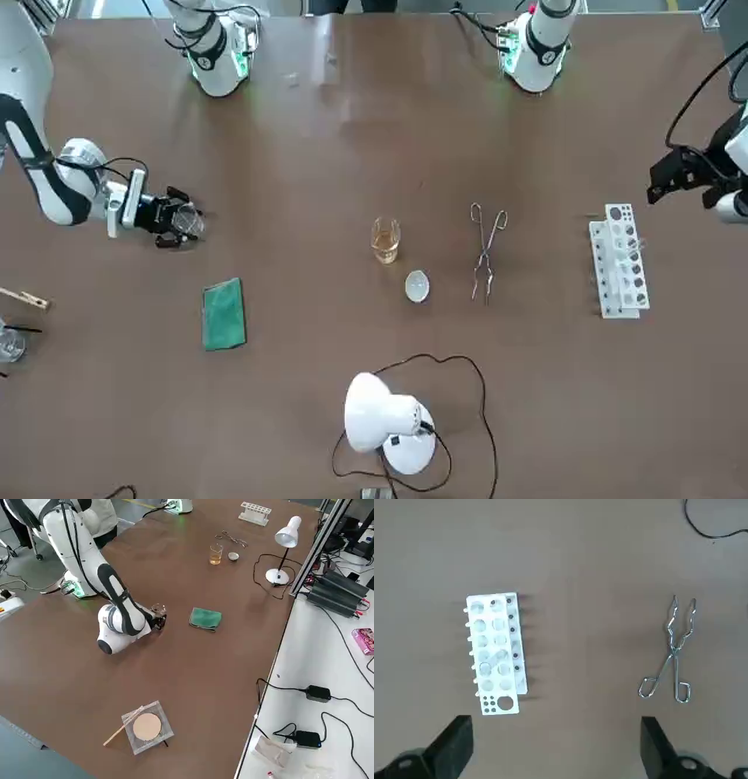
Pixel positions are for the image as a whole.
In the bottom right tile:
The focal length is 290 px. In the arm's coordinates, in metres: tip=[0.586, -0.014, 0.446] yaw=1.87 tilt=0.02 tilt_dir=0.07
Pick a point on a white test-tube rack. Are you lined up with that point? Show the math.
White test-tube rack: pixel (495, 653)
Where the gripper would land: (574, 619)
Error right in the image ≈ -0.140 m
Error up in the image ≈ -0.049 m
Image right, in the arm's axes = (cos(yaw), sin(yaw)) = (cos(1.87), sin(1.87)) = (-0.295, 0.956)
Image up, in the arm's axes = (-sin(yaw), cos(yaw)) = (-0.956, -0.295)
Move = error right × image right + error up × image up = -0.140 × (-0.295, 0.956) + (-0.049) × (-0.956, -0.295) = (0.088, -0.119) m
Target = tip + move = (0.586, -0.014) + (0.088, -0.119) = (0.674, -0.133) m
Length of the move = √(0.088² + (-0.119)²) = 0.148 m
Lined up (within 0.02 m)? 0.148 ≥ 0.02, so no
